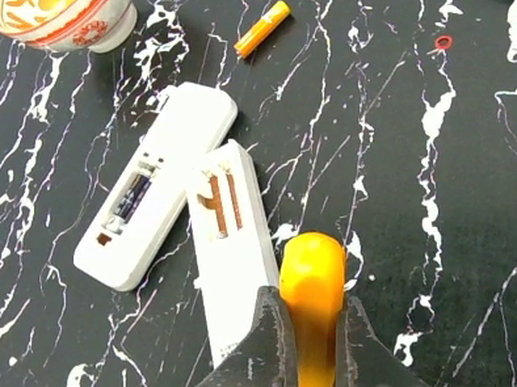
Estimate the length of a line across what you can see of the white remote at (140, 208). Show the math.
Actual size: about 13.0 cm
Endpoints: (99, 279), (213, 88)
Size in pixels = sqrt((213 - 99)^2 + (279 - 88)^2) = 222 px
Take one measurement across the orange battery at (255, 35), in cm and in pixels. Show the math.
Actual size: about 4.4 cm
Endpoints: (238, 53), (287, 4)
Size in pixels = sqrt((287 - 238)^2 + (53 - 4)^2) = 69 px
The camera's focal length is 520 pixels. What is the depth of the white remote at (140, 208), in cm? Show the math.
Distance = focal length * actual size / size in pixels = 520 * 13.0 / 222 = 30.5 cm
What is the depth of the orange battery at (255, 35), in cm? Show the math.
Distance = focal length * actual size / size in pixels = 520 * 4.4 / 69 = 33.2 cm
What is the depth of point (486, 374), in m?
0.211
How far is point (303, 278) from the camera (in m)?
0.118
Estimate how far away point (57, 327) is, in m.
0.309
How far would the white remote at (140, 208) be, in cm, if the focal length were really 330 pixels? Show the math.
Distance = focal length * actual size / size in pixels = 330 * 13.0 / 222 = 19.3 cm
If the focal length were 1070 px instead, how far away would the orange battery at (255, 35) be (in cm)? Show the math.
Distance = focal length * actual size / size in pixels = 1070 * 4.4 / 69 = 68.2 cm
